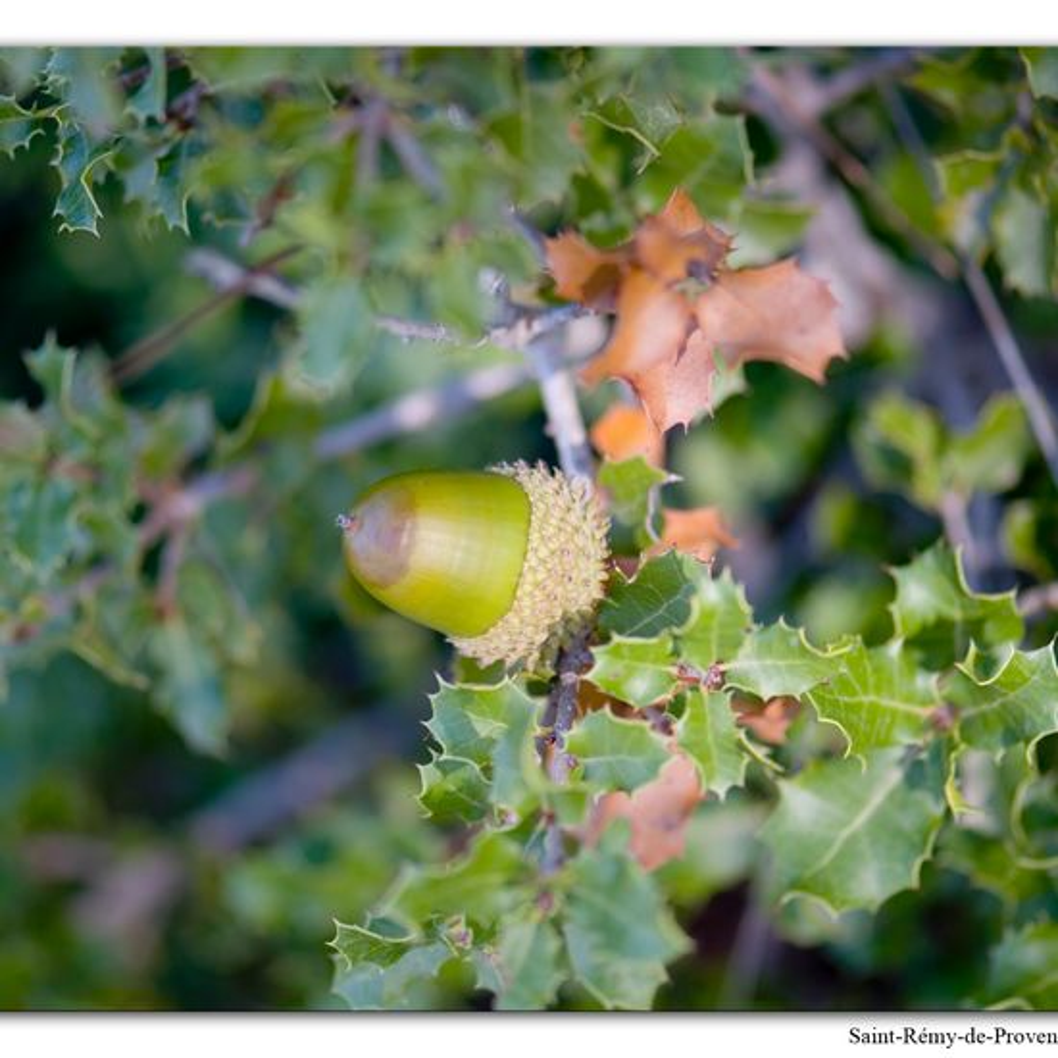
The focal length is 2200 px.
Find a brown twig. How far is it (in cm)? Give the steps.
Position in the image: (187, 322)
Endpoints: (114, 377), (299, 247)
Size in the image = √((299 − 114)² + (377 − 247)²) = 226 px
True size ≈ 3.1 cm
Distance = focal length × true size / size in the image = 2200 × 3.1 / 226 = 30.2 cm
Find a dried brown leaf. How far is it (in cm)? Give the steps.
Position in the image: (772, 318)
Endpoints: (697, 301), (839, 335)
Size in the image = √((839 − 697)² + (335 − 301)²) = 146 px
True size ≈ 1.6 cm
Distance = focal length × true size / size in the image = 2200 × 1.6 / 146 = 24.1 cm
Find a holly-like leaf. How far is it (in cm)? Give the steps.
Position in the image: (853, 830)
Endpoints: (774, 870), (941, 785)
Size in the image = √((941 − 774)² + (870 − 785)²) = 187 px
True size ≈ 2.0 cm
Distance = focal length × true size / size in the image = 2200 × 2.0 / 187 = 23.5 cm
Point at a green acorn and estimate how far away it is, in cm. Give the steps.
Position in the image: (483, 556)
Endpoints: (339, 526), (604, 579)
Size in the image = √((604 − 339)² + (579 − 526)²) = 270 px
True size ≈ 2.7 cm
Distance = focal length × true size / size in the image = 2200 × 2.7 / 270 = 22.0 cm
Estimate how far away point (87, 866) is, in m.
0.363
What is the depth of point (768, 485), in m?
0.344
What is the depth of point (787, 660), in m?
0.221
